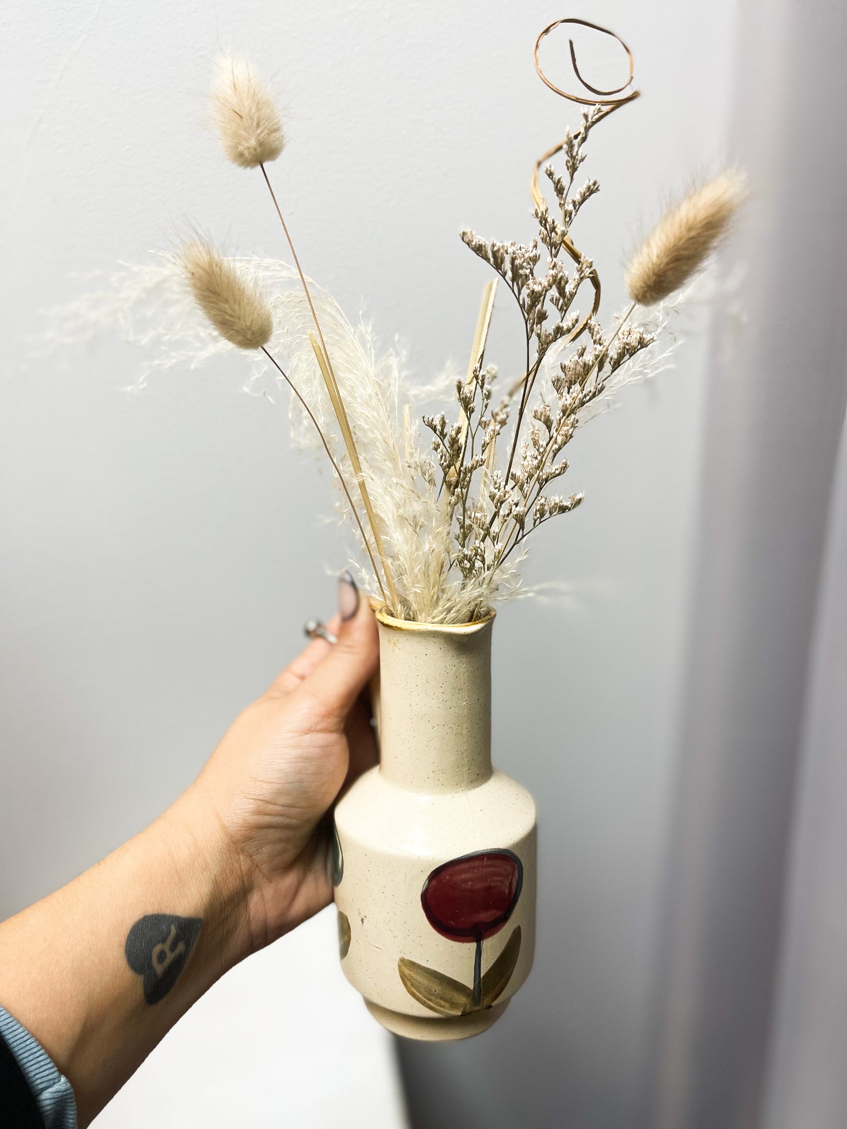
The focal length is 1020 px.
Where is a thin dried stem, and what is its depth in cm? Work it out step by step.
Pixel: (340, 409)
Opposite edges: (262, 165), (398, 609)
Span in the image = sqrt((398 - 262)^2 + (609 - 165)^2) = 464 px
Real span ≈ 16.7 cm
Distance = focal length * real span / span in the image = 1020 * 16.7 / 464 = 36.7 cm
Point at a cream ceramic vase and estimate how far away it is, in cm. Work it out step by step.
Pixel: (435, 845)
Opposite edges: (435, 628), (438, 1037)
Span in the image = sqrt((438 - 435)^2 + (1037 - 628)^2) = 409 px
Real span ≈ 14.9 cm
Distance = focal length * real span / span in the image = 1020 * 14.9 / 409 = 37.2 cm
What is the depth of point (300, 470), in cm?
53.1
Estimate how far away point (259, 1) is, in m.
0.46
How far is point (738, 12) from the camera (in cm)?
45.8
